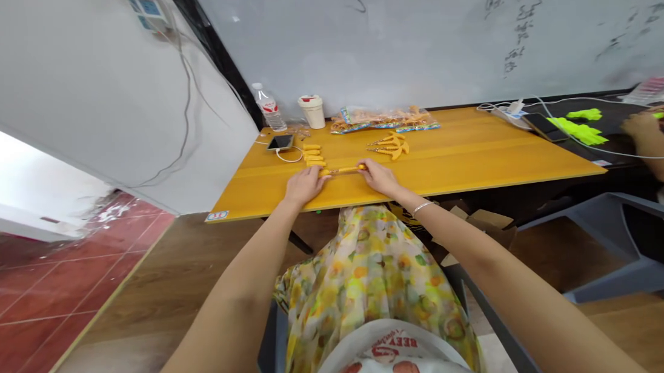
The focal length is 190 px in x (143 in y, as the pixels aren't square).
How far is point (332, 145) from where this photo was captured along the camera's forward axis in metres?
0.661

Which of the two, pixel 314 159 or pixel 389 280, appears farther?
pixel 314 159

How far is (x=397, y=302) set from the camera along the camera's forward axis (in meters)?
0.377

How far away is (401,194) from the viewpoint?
399 millimetres

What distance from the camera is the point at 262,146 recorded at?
73.3cm

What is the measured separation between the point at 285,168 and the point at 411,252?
492mm

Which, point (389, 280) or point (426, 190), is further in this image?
point (426, 190)

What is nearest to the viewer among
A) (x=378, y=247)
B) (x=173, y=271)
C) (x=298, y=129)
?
(x=378, y=247)

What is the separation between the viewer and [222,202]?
0.555 meters

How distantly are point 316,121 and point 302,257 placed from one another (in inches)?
37.49

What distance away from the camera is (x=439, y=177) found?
48.7 cm

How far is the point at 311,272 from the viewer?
2.016 feet

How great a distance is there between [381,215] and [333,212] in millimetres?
747

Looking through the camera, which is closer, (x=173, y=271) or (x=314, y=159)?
(x=314, y=159)

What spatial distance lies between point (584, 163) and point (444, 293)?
58.7 cm

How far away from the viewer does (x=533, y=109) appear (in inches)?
27.82

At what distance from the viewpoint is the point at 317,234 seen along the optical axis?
1.262m

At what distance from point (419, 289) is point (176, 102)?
1.050 m

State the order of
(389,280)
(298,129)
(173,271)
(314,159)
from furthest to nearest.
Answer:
(173,271) > (298,129) > (314,159) > (389,280)

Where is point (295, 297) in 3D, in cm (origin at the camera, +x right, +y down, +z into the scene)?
(-9.0, 38.4, 56.3)

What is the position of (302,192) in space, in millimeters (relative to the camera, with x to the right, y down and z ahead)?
(-64, 17, 448)

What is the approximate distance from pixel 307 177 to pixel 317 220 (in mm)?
894

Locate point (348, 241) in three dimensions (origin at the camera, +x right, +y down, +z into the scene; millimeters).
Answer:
(45, 186, 506)
